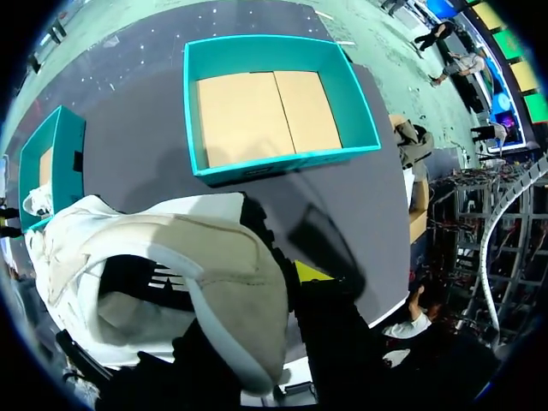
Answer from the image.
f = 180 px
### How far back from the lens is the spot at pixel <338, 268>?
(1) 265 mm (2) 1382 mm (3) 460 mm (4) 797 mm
3

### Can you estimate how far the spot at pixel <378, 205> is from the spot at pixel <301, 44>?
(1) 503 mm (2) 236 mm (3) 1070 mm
1

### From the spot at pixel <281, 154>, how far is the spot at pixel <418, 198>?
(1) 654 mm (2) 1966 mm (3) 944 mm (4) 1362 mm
4

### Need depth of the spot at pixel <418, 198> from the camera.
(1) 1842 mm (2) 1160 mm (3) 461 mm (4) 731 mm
2

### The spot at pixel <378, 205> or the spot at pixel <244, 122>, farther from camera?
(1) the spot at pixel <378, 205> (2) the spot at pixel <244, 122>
1

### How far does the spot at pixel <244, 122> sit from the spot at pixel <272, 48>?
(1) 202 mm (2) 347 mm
1

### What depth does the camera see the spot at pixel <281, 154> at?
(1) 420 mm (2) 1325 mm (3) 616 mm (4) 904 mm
1

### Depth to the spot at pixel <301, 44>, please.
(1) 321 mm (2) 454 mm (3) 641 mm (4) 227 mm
1

